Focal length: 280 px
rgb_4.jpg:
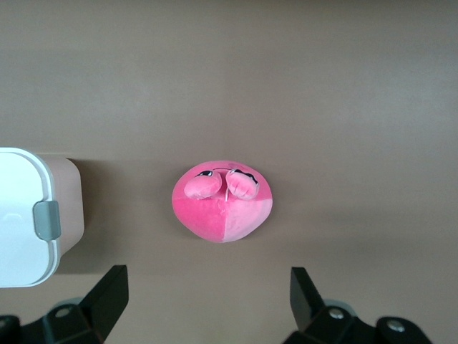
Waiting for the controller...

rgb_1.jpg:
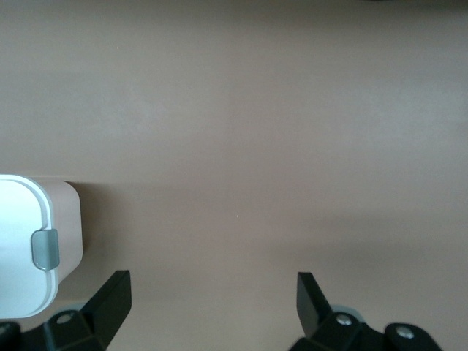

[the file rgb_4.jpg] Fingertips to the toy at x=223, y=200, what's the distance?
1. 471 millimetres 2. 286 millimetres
2

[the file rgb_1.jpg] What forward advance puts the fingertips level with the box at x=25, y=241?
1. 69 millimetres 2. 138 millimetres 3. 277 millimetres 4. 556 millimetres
3

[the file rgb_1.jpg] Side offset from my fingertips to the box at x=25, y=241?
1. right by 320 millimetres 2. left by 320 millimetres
2

